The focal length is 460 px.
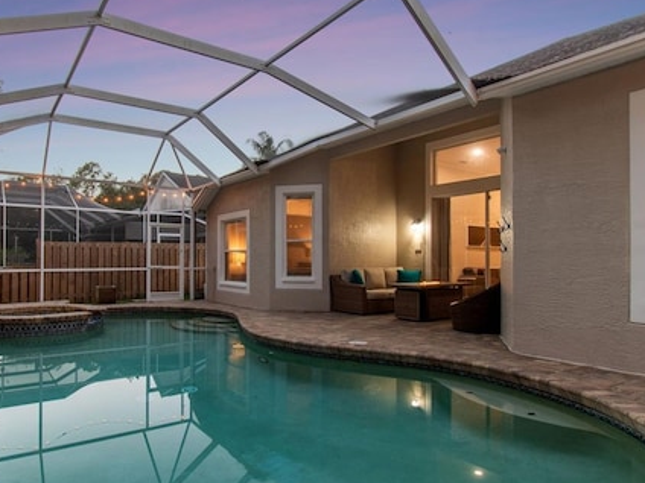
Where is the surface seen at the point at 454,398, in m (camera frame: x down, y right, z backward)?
(1.70, 1.39, -5.15)

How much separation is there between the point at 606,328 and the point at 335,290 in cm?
556

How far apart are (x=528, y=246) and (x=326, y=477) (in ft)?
13.6

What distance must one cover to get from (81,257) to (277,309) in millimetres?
6057

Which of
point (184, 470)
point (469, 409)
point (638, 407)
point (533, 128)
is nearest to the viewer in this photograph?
point (184, 470)

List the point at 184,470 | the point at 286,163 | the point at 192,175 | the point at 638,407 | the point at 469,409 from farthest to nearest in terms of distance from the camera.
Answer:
the point at 192,175 > the point at 286,163 > the point at 469,409 > the point at 638,407 > the point at 184,470

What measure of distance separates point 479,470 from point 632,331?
2.78m

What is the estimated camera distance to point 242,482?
123 inches

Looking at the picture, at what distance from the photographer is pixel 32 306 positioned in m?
9.67

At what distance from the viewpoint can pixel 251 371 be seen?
6166 millimetres

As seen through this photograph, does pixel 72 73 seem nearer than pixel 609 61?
No

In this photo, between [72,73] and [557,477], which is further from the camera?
[72,73]

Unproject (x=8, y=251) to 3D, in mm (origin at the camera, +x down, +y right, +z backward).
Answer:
(266, -8632, -11828)

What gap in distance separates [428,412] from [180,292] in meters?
9.71

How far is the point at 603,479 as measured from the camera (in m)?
3.39

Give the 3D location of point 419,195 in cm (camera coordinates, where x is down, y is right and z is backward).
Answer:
(-105, 214, -1094)

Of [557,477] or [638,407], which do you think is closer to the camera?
[557,477]

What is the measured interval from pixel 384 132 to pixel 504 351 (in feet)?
14.0

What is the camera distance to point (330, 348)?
6.54m

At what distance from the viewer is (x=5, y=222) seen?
11720mm

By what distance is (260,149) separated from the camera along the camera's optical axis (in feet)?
35.5

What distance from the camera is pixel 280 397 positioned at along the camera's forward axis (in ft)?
16.7

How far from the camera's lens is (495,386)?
5.41 meters
